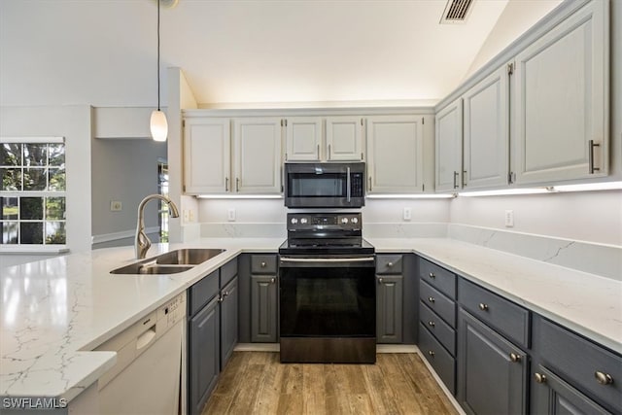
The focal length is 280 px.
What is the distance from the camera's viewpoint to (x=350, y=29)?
2.35 m

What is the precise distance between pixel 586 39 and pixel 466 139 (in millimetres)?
948

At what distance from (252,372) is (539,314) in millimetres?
1896

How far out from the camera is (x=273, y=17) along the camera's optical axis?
7.47 ft

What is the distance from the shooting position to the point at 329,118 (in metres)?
2.66

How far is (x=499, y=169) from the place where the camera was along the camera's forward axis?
5.65 ft

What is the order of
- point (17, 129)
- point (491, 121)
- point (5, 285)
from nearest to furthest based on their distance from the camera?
point (5, 285)
point (491, 121)
point (17, 129)

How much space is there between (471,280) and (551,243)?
25.4 inches

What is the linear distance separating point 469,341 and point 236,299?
165 cm

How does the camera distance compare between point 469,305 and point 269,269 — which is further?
point 269,269

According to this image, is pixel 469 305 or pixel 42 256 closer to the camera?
pixel 469 305

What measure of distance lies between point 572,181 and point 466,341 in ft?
3.12

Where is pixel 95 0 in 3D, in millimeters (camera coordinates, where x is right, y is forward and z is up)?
(-1707, 2229, 1642)

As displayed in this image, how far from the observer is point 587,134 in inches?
45.7

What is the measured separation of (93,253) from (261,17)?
2231 millimetres

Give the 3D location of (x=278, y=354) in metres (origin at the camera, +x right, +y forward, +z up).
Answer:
(-0.28, 2.38, -1.24)

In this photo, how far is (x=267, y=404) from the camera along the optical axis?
5.85ft

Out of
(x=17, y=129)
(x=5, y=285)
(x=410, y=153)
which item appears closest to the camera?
(x=5, y=285)

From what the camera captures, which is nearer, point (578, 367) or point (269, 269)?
point (578, 367)

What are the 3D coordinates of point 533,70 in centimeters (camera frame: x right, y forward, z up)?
(115, 145, 71)

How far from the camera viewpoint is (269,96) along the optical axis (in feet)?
9.63

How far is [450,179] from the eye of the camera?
234cm

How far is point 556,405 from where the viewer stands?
960 millimetres
